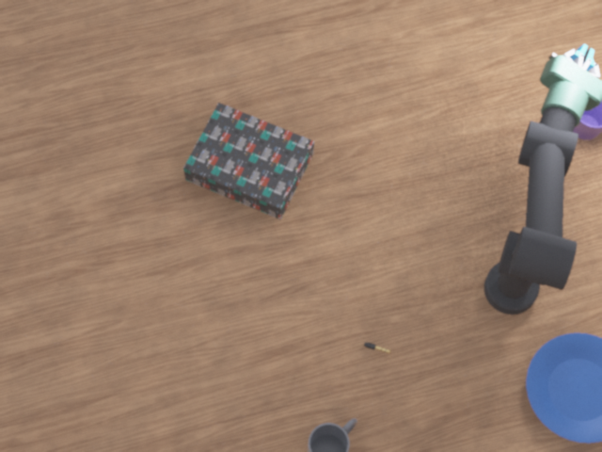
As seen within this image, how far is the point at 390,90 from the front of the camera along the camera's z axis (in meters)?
2.474

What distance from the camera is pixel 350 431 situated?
7.144ft

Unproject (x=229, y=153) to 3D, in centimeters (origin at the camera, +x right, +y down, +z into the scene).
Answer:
(-14.3, -14.5, 235.1)

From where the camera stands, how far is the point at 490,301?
2.283 m

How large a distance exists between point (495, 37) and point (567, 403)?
0.801 m

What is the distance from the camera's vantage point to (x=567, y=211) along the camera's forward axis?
2.374m

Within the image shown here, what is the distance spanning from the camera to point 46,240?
2.340 meters

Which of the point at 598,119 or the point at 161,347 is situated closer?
the point at 161,347

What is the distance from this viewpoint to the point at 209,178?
2.330 metres

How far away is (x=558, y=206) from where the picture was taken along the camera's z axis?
1927mm

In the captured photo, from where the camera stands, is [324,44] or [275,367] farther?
[324,44]

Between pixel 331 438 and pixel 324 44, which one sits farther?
pixel 324 44

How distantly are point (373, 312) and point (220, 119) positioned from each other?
495 millimetres

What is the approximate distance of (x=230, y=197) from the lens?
2368 millimetres

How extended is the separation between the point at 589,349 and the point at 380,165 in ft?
1.806

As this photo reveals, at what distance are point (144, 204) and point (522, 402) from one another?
834mm

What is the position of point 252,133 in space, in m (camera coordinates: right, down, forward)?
(-0.097, -0.185, 2.368)
